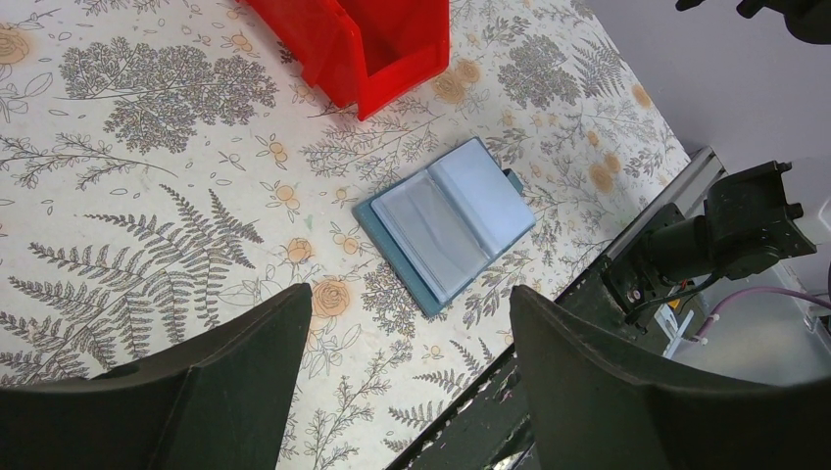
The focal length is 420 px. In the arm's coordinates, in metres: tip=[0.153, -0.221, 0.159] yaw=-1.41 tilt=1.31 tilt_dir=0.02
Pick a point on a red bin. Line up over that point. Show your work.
Red bin: at (336, 39)
Where the gripper would land: (307, 350)
Offset right in the picture ≈ -0.017 m (as if seen from straight overhead; perspective puts the point's pixel right of the landing spot)
Offset up in the picture ≈ 0.203 m
Picture right, in the arm's axes = (cos(yaw), sin(yaw)) = (cos(-1.41), sin(-1.41)) = (0.160, -0.987)
Picture up, in the arm's axes = (-sin(yaw), cos(yaw)) = (0.987, 0.160)
Move = offset right × picture right + offset up × picture up = -0.017 × (0.160, -0.987) + 0.203 × (0.987, 0.160) = (0.198, 0.049) m
Goal = tip + move = (0.153, -0.221) + (0.198, 0.049) = (0.351, -0.172) m
Distance to move = √(0.198² + 0.049²) = 0.204 m
Lined up to begin with (within 0.02 m)? 0.204 ≥ 0.02, so no
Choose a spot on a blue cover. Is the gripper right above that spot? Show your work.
Blue cover: at (370, 222)
Where the gripper would land: (307, 350)
Offset right in the picture ≈ 0.037 m
Offset up in the picture ≈ 0.097 m
Picture right, in the arm's axes = (cos(yaw), sin(yaw)) = (cos(-1.41), sin(-1.41)) = (0.160, -0.987)
Picture up, in the arm's axes = (-sin(yaw), cos(yaw)) = (0.987, 0.160)
Move = offset right × picture right + offset up × picture up = 0.037 × (0.160, -0.987) + 0.097 × (0.987, 0.160) = (0.102, -0.021) m
Goal = tip + move = (0.153, -0.221) + (0.102, -0.021) = (0.255, -0.242) m
Distance to move = √(0.102² + (-0.021)²) = 0.104 m
Lined up (within 0.02 m)? 0.104 ≥ 0.02, so no
